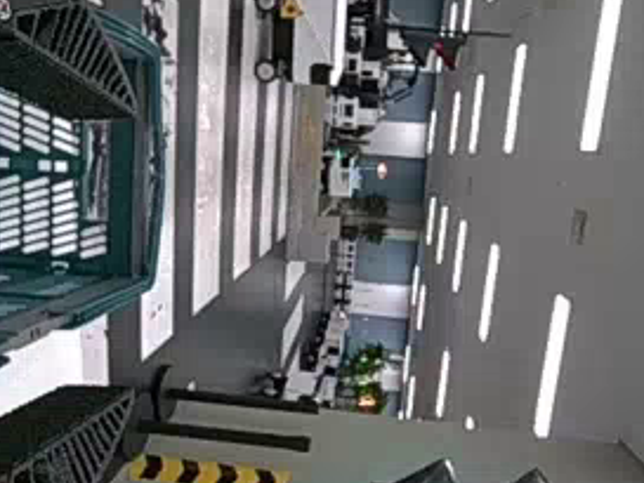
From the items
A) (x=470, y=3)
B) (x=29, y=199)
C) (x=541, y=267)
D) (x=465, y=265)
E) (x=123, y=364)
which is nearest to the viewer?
(x=29, y=199)

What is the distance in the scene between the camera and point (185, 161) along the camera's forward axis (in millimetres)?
2924

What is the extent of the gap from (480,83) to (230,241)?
19.687 feet

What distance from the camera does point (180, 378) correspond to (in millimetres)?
3148

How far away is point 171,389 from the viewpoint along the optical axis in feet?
9.37

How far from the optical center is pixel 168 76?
258.6 centimetres

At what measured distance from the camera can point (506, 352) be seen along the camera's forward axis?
17.994 ft

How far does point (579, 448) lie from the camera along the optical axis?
2.93m

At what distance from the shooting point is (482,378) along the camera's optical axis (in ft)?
21.04

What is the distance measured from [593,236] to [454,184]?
21.045 ft

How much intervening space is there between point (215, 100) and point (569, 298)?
3.04 metres

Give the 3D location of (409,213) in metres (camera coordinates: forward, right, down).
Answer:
(13.640, 2.315, -0.746)

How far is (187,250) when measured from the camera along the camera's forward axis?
3.07 metres

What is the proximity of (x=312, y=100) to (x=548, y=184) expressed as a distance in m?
3.67

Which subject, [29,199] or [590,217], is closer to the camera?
[29,199]

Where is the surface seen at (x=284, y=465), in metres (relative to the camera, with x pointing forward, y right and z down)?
(2.615, -0.195, 1.161)

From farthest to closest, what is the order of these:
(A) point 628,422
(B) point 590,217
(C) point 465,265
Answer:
(C) point 465,265, (B) point 590,217, (A) point 628,422

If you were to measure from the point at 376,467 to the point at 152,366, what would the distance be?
129.8 cm

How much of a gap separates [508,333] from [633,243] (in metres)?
2.57

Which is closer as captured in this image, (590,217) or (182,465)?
(182,465)

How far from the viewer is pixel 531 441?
2.99 meters

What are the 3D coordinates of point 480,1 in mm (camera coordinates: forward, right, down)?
(8894, 2732, -4166)

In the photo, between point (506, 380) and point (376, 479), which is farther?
point (506, 380)
